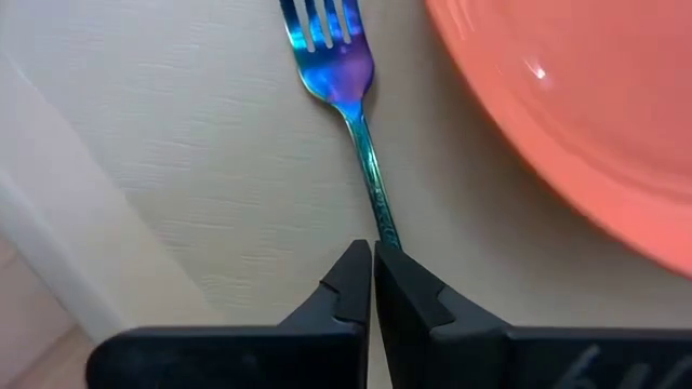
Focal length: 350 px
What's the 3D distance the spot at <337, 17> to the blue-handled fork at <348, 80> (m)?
roughly 0.022 m
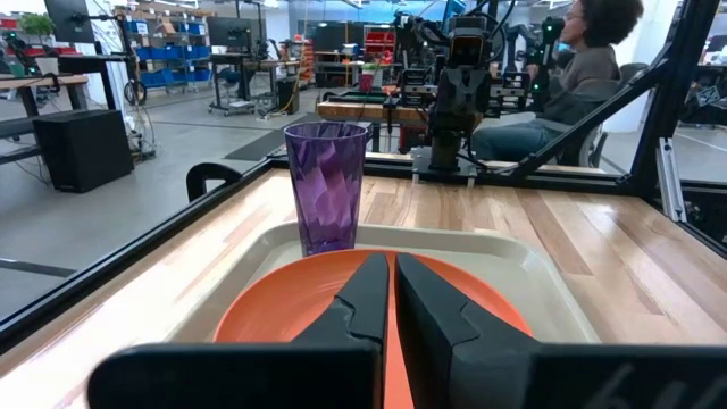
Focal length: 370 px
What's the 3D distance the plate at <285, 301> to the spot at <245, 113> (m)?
roughly 5.536 m
